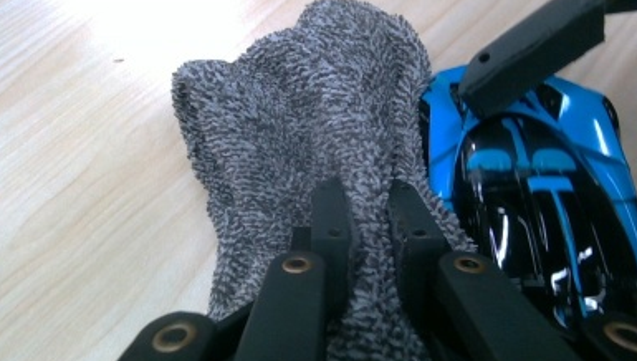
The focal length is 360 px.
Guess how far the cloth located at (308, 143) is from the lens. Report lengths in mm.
101mm.
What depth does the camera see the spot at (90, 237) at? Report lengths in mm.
133mm.
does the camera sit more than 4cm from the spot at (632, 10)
Yes.
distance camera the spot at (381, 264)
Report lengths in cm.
7.9cm.
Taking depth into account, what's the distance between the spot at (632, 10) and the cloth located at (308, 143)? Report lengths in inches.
3.6in.
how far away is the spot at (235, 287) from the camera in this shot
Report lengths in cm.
9.8cm.
